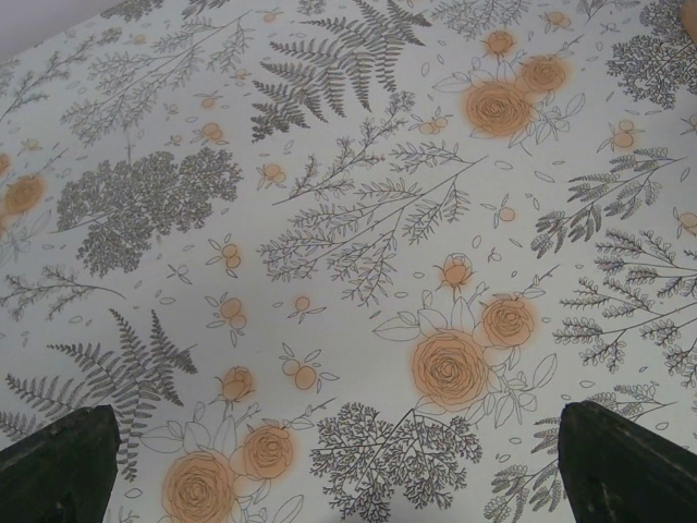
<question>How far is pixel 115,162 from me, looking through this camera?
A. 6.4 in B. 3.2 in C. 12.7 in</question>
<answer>C</answer>
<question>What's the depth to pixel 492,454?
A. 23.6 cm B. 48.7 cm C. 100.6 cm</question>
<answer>A</answer>
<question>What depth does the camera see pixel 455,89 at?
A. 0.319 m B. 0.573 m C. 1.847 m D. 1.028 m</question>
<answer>A</answer>
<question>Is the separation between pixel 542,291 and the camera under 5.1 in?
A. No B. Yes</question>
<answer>A</answer>
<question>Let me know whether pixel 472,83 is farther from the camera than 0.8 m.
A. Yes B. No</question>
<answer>B</answer>
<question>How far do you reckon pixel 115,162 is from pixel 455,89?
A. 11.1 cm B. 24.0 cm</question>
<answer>B</answer>
